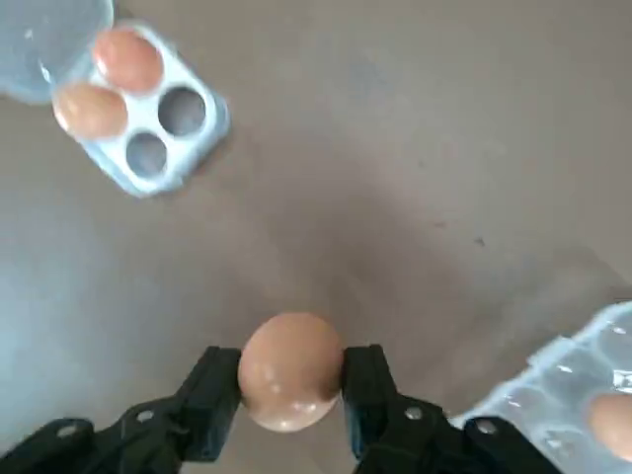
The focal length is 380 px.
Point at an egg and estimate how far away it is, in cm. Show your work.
Location: (290, 364)
Edges: (282, 430), (296, 313)
Span in the image = sqrt((296 - 282)^2 + (430 - 313)^2) = 118 px
Real span: about 3.7 cm
Depth = focal length * real span / span in the image = 380 * 3.7 / 118 = 11.9 cm
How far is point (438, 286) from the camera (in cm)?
31.0
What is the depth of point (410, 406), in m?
0.098
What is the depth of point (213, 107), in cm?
28.2
